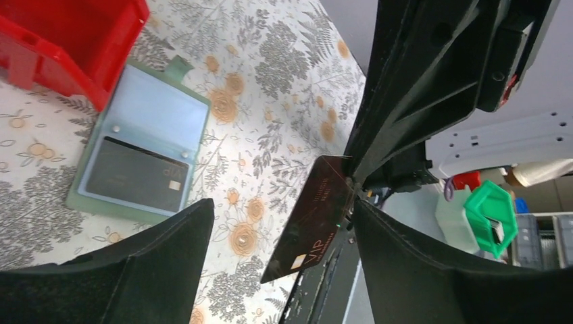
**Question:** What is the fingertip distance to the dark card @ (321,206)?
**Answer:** approx. 2.3 centimeters

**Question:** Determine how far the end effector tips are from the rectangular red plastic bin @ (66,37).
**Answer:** approx. 26.8 centimeters

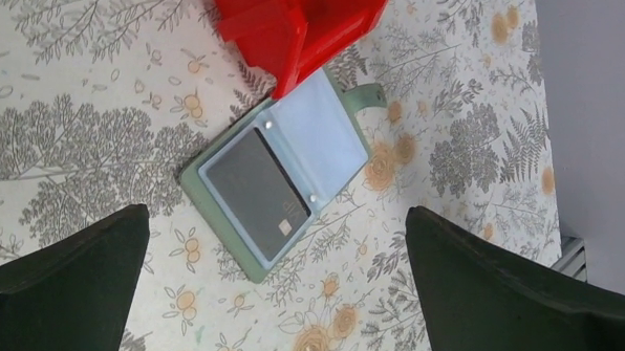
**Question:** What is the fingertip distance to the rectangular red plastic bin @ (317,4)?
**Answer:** approx. 25.7 centimeters

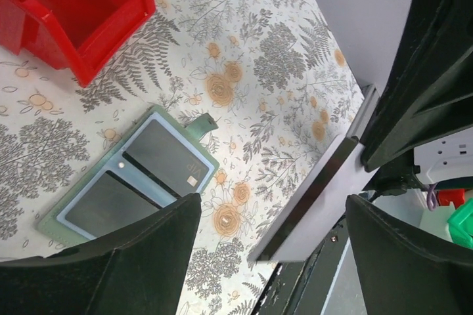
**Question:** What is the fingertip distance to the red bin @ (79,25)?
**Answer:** approx. 26.7 centimeters

